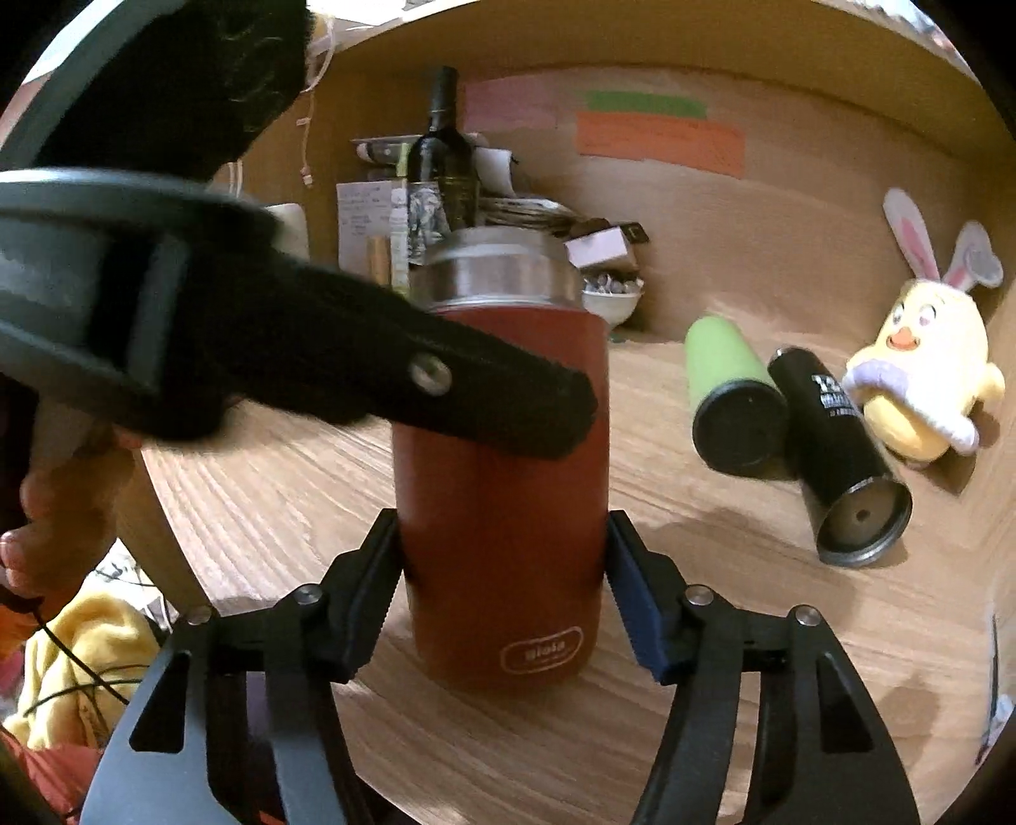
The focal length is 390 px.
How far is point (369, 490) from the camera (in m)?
0.204
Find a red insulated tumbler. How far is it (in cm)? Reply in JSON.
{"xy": [502, 508], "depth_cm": 8.8}
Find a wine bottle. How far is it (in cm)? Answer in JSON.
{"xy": [445, 164], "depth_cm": 32.0}
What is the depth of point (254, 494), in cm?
19.1
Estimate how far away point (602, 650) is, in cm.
12.9
